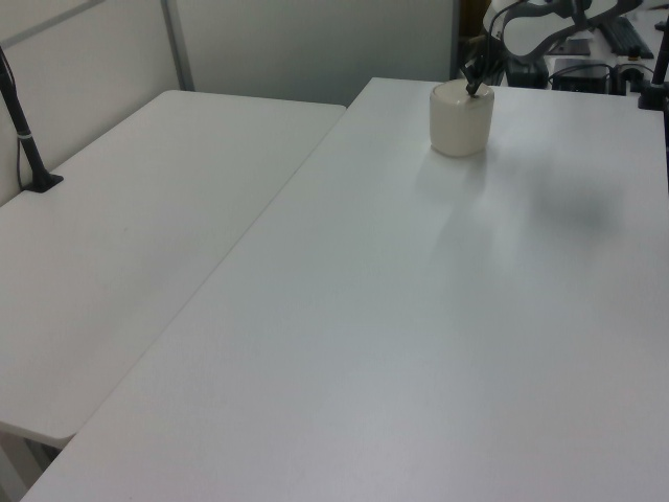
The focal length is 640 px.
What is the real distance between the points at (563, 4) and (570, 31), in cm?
4.5
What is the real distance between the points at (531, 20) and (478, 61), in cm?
24.5
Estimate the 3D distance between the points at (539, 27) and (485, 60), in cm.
25.8
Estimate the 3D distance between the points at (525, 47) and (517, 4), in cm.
12.5
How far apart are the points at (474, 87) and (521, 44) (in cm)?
30.4
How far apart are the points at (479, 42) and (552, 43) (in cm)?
24.2
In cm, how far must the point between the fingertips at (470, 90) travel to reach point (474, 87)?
2.4
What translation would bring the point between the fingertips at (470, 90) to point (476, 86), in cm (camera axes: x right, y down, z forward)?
0.5, -0.2, -3.0
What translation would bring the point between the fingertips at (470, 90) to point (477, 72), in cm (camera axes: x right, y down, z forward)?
0.0, -2.2, -6.5
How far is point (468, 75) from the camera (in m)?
1.35
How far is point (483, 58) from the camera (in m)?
1.32
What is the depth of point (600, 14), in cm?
100.2
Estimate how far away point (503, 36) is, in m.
1.13
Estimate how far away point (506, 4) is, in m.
1.20
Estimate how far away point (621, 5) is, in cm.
97.6
